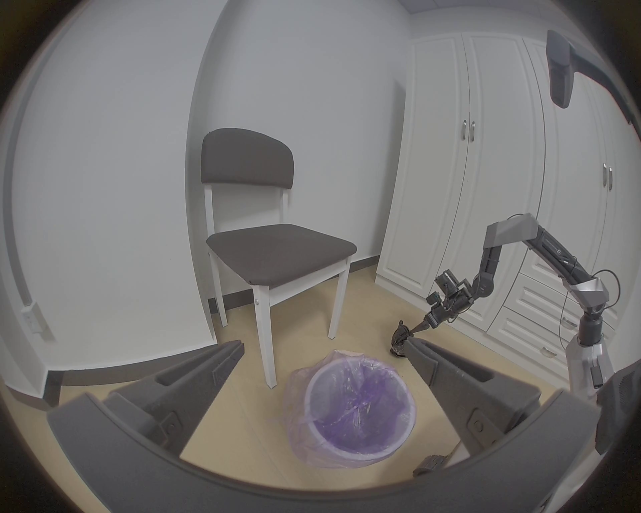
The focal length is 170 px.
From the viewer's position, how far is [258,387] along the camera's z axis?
47.2cm

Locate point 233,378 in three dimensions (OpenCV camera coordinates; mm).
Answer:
(-298, 416, 483)

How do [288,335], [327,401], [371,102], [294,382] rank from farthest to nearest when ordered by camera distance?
[371,102], [288,335], [294,382], [327,401]

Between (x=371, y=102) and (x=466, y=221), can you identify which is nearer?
(x=466, y=221)

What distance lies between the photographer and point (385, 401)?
0.325 meters

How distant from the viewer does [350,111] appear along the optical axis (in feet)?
2.646

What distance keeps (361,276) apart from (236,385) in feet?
3.609

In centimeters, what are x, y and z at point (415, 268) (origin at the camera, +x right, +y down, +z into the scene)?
(58.8, 6.4, 97.5)

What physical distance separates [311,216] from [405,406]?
34.99 inches

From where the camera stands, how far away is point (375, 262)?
156.9 cm

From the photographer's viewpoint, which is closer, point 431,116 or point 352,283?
point 431,116

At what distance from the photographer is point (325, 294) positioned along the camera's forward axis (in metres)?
1.048

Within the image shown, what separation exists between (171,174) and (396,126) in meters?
1.503

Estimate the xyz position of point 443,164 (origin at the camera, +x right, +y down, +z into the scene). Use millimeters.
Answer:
(658, -497, 729)

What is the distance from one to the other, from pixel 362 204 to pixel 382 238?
0.497m

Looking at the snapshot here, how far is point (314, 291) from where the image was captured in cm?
107.3

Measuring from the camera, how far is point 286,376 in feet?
1.745

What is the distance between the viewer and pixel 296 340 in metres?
0.695

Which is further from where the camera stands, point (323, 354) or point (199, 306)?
point (323, 354)

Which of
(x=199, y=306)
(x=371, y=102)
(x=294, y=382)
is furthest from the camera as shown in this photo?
(x=371, y=102)

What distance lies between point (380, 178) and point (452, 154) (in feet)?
1.854

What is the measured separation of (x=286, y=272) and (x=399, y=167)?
3.273 ft

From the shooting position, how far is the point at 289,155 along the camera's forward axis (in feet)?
2.201
